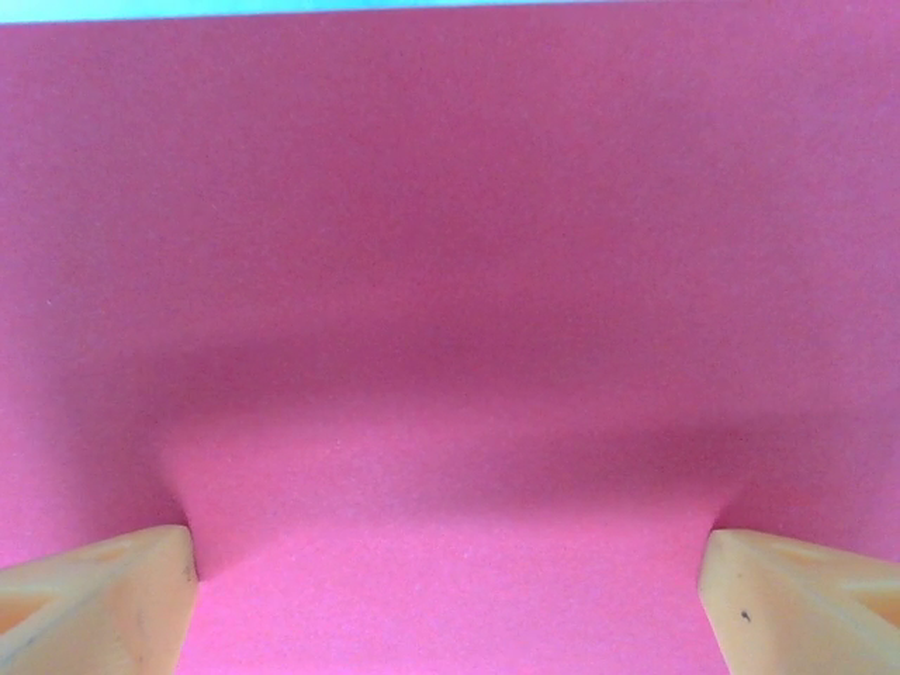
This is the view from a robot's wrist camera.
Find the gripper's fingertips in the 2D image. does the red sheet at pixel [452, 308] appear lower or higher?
higher
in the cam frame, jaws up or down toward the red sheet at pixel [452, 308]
up
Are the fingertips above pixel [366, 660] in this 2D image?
yes
